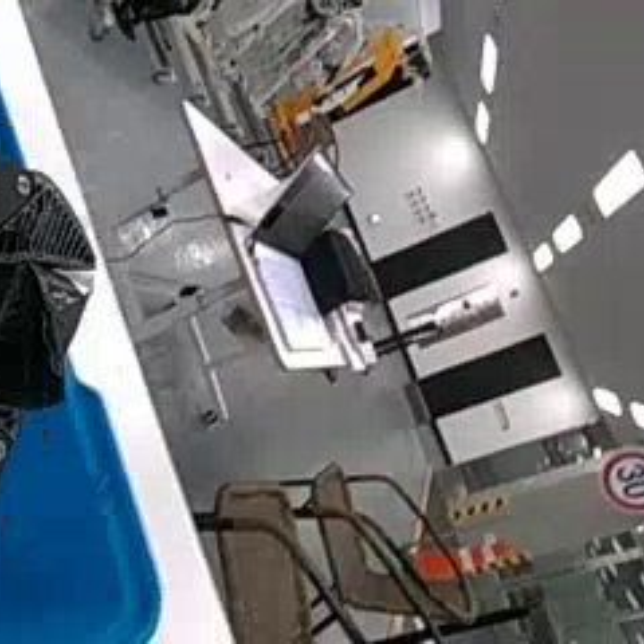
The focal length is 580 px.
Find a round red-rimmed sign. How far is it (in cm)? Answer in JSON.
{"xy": [634, 473], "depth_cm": 424.1}
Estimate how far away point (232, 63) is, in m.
5.006
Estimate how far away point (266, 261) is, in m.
1.219
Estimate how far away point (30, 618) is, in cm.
27.4
